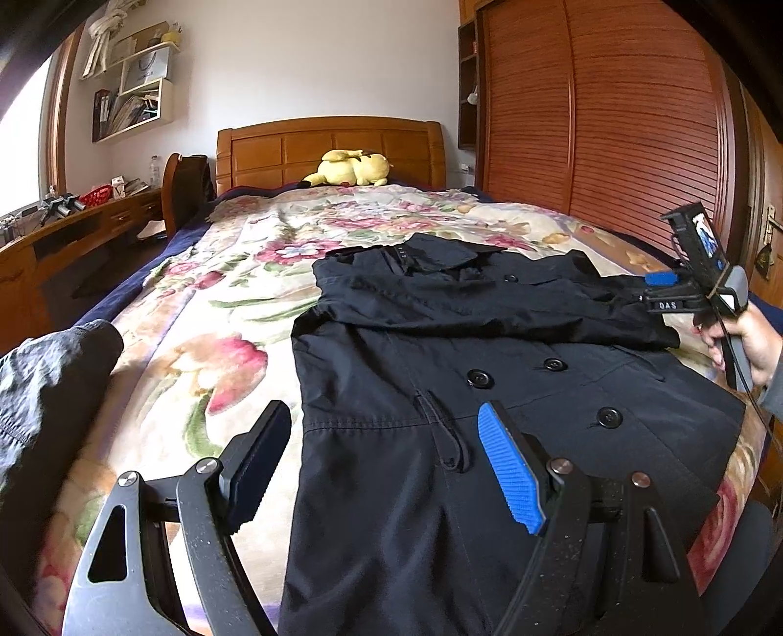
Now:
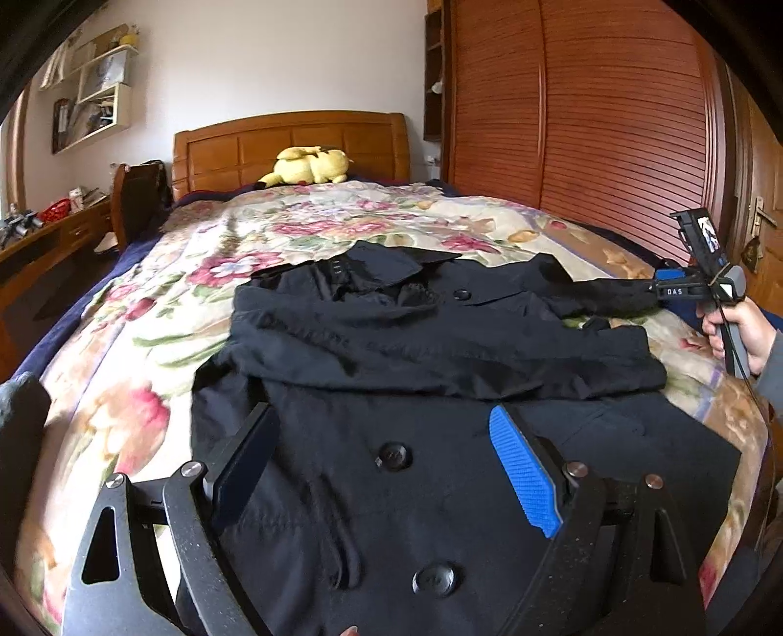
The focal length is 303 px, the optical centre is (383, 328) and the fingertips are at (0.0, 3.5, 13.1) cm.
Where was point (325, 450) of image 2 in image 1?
[425, 375]
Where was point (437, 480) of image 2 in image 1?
[513, 397]
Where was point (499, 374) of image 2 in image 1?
[547, 329]
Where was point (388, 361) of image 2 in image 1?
[461, 318]
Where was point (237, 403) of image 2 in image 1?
[342, 342]
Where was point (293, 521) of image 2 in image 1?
[409, 423]
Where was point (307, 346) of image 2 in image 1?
[395, 305]
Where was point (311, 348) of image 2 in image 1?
[398, 307]
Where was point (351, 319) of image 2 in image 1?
[427, 286]
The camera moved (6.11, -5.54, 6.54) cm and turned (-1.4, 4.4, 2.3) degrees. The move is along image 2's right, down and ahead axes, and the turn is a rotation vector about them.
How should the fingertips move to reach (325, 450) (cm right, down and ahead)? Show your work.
Match in image 1: (425, 375)
Lens distortion: too large to triangulate
Estimated depth ~ 20.5 cm
Right of the camera ~ -4.2 cm
Down from the camera ~ 8.9 cm
Offset = (right, down, depth) - fingertips = (-4.2, 8.9, 20.5) - (0.0, 3.5, 13.1) = (-4.2, 5.4, 7.4) cm
Would closing now pinch that exact spot? no
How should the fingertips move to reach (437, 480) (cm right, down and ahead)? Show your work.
Match in image 1: (513, 397)
Lens distortion: too large to triangulate
Estimated depth ~ 18.3 cm
Right of the camera ~ 3.7 cm
Down from the camera ~ 10.2 cm
Offset = (right, down, depth) - fingertips = (3.7, 10.2, 18.3) - (0.0, 3.5, 13.1) = (3.7, 6.7, 5.2) cm
Would closing now pinch that exact spot? no
